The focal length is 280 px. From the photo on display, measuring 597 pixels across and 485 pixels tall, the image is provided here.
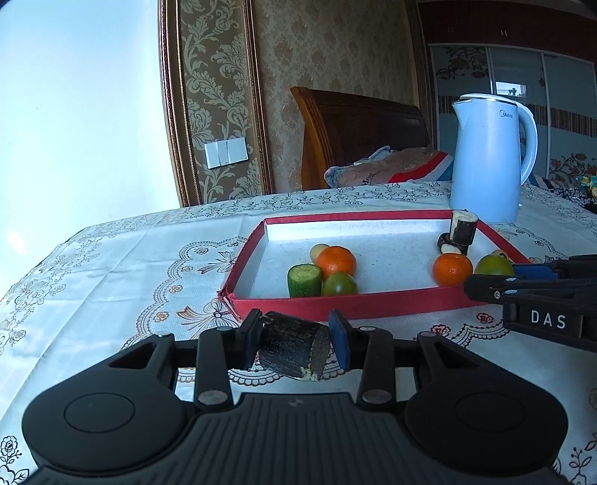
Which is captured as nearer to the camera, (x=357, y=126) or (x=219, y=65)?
(x=219, y=65)

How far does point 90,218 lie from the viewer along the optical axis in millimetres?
703

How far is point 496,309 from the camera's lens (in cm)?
22.1

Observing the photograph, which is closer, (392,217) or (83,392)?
(83,392)

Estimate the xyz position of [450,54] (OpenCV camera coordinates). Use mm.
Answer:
(1996, -2495, 2529)

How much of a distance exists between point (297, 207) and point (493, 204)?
376mm

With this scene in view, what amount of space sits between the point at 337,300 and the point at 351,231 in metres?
0.19

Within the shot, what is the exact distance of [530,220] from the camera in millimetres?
403

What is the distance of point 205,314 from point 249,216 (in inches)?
11.20

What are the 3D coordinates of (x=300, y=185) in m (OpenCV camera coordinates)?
(0.025, -0.305, 1.345)

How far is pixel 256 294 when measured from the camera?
0.955 feet

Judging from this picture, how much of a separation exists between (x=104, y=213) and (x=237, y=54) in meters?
0.75

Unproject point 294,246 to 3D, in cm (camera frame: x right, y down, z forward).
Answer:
(-0.1, -0.2, 38.6)

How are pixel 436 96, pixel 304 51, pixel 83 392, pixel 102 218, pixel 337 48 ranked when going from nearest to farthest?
pixel 83 392 → pixel 102 218 → pixel 304 51 → pixel 337 48 → pixel 436 96

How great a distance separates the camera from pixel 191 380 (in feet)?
0.62

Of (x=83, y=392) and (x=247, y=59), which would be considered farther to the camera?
(x=247, y=59)

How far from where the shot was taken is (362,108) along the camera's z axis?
1507 mm

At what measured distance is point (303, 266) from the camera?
0.915 ft

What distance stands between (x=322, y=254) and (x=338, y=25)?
1.73 meters

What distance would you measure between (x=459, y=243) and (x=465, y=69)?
3712mm

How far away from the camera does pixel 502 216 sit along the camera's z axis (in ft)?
1.32

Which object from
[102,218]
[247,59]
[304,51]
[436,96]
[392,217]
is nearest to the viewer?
[392,217]

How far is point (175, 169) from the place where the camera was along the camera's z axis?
81.6 centimetres
